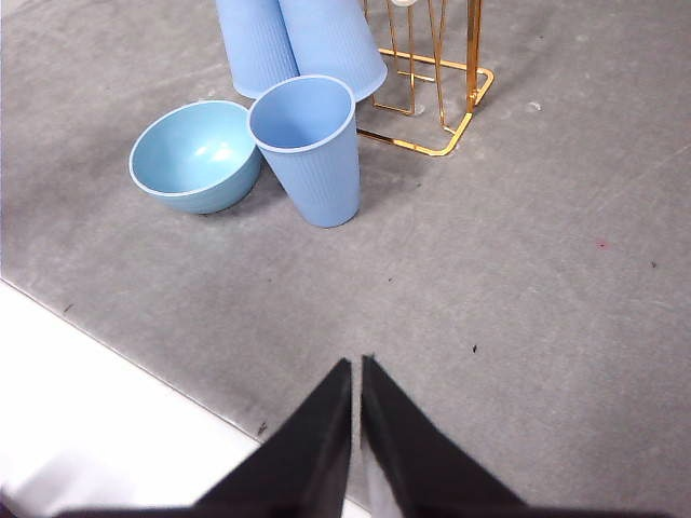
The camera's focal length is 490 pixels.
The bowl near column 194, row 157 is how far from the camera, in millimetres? 488 millimetres
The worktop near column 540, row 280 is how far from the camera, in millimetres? 371 millimetres
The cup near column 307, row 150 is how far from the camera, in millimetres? 336 millimetres
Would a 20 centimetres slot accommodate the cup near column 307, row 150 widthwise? yes
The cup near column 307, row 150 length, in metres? 0.12 metres
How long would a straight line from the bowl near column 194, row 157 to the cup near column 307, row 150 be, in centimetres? 20 centimetres
